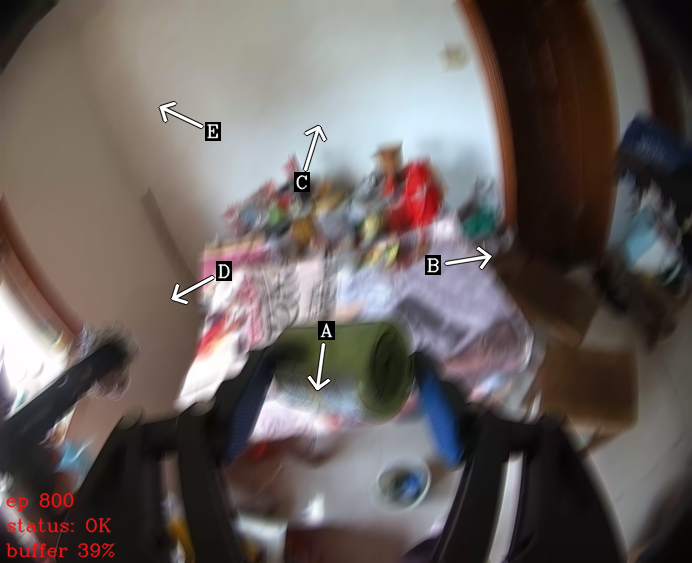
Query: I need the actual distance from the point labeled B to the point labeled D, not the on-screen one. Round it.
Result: approximately 136 cm
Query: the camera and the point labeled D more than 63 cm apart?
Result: yes
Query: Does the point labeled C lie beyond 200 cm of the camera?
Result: no
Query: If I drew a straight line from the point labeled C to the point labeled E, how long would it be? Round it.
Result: approximately 67 cm
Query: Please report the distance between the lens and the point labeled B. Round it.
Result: approximately 89 cm
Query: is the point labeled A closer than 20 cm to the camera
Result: yes
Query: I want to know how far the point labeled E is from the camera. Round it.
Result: approximately 71 cm
